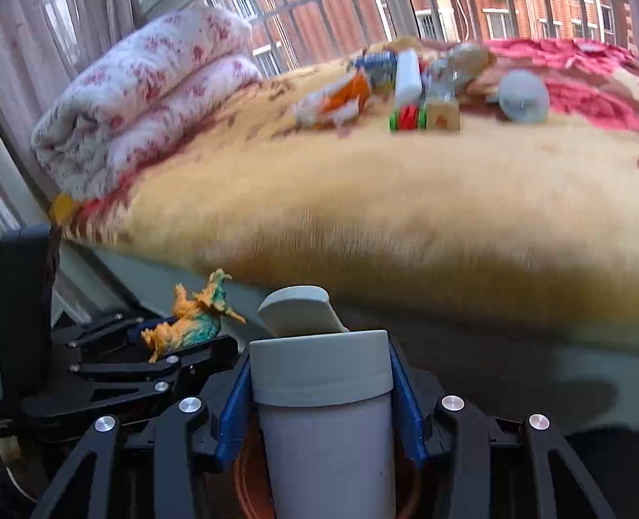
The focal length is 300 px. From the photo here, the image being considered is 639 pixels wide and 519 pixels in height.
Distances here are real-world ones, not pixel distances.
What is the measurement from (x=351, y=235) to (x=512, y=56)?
1.953 ft

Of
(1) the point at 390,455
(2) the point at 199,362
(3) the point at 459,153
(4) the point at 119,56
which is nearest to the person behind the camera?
(1) the point at 390,455

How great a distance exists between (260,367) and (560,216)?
0.551ft

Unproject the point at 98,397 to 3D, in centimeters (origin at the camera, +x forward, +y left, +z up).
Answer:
(10.3, 10.5, -6.4)

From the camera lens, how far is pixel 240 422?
81mm

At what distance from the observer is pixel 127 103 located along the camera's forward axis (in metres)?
0.454

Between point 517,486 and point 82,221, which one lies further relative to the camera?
point 82,221

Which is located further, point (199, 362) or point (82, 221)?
point (82, 221)

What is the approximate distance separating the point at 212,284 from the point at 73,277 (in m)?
0.855

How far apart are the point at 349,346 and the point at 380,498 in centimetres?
5.8

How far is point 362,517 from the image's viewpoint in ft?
0.240

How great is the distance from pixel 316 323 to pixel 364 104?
35.7cm

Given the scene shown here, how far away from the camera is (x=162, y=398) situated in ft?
0.384

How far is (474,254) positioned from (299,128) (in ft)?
1.031

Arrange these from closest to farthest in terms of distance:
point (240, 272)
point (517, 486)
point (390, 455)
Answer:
point (517, 486) → point (390, 455) → point (240, 272)

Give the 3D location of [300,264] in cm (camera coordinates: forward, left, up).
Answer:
(20.2, 1.2, -0.3)

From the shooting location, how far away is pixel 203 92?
0.607 meters

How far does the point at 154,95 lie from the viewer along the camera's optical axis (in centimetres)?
51.2

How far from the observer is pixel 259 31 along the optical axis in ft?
2.675

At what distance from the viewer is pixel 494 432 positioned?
0.065 m

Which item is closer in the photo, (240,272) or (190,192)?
(240,272)

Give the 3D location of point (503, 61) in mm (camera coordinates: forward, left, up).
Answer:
(400, -344, 380)

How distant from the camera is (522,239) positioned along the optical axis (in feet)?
0.431
